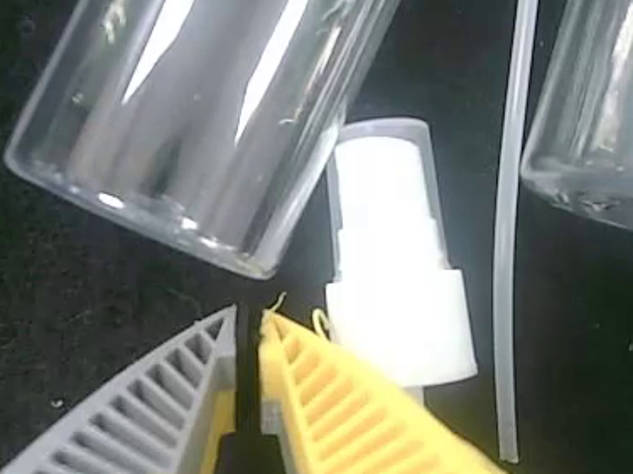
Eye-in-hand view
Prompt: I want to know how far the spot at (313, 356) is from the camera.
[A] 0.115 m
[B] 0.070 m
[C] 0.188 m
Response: A

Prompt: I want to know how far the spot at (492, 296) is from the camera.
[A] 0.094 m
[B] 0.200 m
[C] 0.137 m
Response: C

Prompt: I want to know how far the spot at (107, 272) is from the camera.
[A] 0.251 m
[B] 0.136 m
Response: B

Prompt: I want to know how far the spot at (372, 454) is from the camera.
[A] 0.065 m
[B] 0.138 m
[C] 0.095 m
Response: C

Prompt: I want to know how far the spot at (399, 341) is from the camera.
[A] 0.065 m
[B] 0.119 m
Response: B

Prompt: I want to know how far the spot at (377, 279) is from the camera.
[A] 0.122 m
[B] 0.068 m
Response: A

